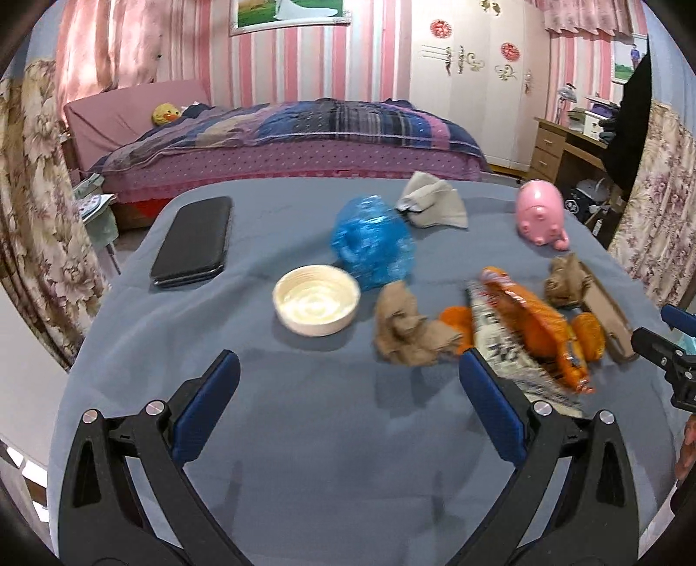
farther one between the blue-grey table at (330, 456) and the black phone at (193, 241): the black phone
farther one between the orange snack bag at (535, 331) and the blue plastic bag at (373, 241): the blue plastic bag
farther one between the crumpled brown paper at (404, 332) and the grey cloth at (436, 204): the grey cloth
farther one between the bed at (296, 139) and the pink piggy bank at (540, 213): the bed
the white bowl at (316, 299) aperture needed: 6.2 centimeters
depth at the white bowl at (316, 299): 20.1 centimeters
